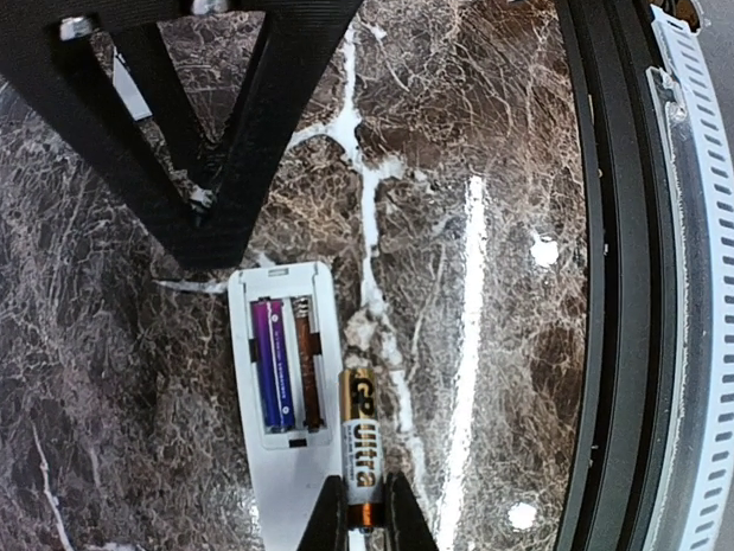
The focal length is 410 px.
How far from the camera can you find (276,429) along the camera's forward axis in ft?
0.412

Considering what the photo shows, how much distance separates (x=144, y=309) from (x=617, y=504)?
22.9cm

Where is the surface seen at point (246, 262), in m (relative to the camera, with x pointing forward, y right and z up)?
(0.152, -0.047, 0.005)

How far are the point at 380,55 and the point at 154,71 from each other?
10.9 cm

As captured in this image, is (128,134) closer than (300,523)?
Yes

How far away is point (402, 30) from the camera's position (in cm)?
17.4

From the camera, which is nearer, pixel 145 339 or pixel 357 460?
pixel 357 460

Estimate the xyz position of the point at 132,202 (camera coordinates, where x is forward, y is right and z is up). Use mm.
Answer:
(74, -49, 15)

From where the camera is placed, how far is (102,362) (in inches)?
5.59

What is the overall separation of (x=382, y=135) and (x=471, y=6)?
0.328ft

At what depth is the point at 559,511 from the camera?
0.477 ft

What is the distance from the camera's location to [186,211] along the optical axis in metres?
0.083

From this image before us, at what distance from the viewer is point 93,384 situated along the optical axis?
5.52 inches

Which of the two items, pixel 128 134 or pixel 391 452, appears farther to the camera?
pixel 391 452

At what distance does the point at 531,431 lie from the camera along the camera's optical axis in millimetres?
150

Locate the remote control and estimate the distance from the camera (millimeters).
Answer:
(279,292), 133 millimeters

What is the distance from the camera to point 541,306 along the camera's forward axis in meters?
0.158

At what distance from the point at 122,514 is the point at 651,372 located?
24.8 centimetres

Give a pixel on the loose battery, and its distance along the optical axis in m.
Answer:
(361, 440), 0.093 m
